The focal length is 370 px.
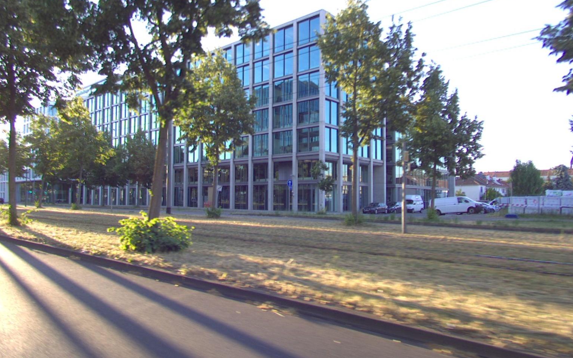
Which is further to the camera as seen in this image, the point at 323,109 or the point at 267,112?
the point at 267,112

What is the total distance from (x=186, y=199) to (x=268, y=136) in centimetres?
2004

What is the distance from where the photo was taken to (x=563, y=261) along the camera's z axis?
778cm

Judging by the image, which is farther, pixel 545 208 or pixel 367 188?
pixel 367 188

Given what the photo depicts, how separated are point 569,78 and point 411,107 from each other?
17.4 feet

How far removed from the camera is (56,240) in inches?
402

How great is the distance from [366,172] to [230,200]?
21.5m

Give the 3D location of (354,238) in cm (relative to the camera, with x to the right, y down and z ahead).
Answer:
(213, 183, 1202)

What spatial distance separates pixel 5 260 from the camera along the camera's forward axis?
7977mm

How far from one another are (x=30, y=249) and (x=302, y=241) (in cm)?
748

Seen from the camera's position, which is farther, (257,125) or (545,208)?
(545,208)

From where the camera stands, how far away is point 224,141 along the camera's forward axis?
73.0 feet

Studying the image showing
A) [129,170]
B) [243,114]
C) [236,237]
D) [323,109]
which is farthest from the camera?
[129,170]

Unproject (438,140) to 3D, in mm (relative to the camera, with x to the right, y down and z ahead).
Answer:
(9842, -2441, 25113)

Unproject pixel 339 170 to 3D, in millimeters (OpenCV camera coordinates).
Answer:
(6761, -1107, 49267)

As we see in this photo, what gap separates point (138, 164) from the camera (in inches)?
2033

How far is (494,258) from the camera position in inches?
312

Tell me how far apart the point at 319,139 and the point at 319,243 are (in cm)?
3684

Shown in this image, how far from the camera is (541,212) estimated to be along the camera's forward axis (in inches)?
1303

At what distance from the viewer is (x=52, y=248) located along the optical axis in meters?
9.15

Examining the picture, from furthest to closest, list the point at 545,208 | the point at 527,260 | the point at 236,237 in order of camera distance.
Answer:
the point at 545,208, the point at 236,237, the point at 527,260

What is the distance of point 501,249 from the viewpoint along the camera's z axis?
948cm

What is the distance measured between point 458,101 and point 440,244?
1984 centimetres
